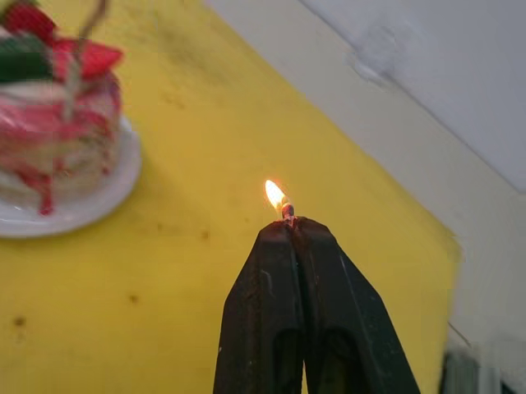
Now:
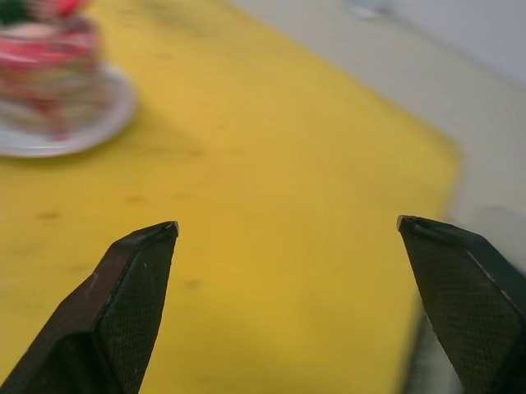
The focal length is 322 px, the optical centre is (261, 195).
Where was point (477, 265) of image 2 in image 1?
on the gripper
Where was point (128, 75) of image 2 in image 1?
[134, 124]
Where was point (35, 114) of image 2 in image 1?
[22, 181]
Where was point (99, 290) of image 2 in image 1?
on the gripper
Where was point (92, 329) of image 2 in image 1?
on the gripper
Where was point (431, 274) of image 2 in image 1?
on the gripper
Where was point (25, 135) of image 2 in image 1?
[1, 200]
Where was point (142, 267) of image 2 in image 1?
on the gripper
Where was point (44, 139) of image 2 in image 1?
[28, 210]
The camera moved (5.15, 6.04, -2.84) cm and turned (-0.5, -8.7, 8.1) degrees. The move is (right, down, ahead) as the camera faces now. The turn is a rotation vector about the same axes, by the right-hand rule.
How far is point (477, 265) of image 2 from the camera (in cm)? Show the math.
In image 1: it moves with the camera, so can't triangulate
Depth ≈ 6.7 cm
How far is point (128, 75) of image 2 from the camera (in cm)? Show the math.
In image 1: (134, 124)
Lens distortion: small
Corrected for the turn = (134, 124) rotated by (0.5, 8.7, -8.1) degrees = (179, 139)
Shift in y = 139 - 75 = 64 px
Pixels from centre = 139 - 195 = -56 px
Depth = (focal length × move down - pixels from centre × move ahead) / shift = (322 × 6.04 - (-56) × (-2.84)) / 64 = (1944.88 - 159.04) / 64 = 1785.84 / 64 = 27.9 cm
